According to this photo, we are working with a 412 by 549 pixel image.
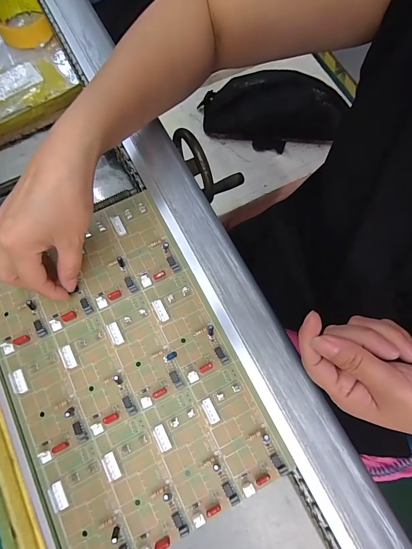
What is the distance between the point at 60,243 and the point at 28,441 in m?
0.17

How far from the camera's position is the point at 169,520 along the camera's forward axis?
234 millimetres

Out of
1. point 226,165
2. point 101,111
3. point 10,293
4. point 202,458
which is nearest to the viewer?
point 101,111

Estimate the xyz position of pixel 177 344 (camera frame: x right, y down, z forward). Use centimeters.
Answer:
(-2.6, 6.3, 27.6)

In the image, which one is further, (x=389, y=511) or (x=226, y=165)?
(x=226, y=165)

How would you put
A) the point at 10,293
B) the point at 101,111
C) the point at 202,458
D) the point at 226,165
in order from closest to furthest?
the point at 101,111
the point at 202,458
the point at 10,293
the point at 226,165

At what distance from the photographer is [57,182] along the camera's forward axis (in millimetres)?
213

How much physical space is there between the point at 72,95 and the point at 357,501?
574mm

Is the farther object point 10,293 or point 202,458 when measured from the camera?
point 10,293

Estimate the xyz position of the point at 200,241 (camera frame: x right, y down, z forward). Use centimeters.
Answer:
(-0.5, -3.1, 29.5)

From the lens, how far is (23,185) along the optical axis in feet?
0.71

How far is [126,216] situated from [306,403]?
9.43 inches

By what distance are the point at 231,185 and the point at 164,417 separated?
33.1cm

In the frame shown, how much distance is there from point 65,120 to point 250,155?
46.1 centimetres

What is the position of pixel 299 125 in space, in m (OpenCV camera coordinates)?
(0.177, -0.285, 0.602)

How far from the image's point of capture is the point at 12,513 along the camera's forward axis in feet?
0.72

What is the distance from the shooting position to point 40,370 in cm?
26.4

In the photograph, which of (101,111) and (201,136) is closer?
(101,111)

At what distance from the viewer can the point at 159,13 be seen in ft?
0.88

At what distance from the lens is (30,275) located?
0.760 feet

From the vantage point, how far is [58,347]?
268 mm

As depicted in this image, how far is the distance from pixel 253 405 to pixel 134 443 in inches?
4.14

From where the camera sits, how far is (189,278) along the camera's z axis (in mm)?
296
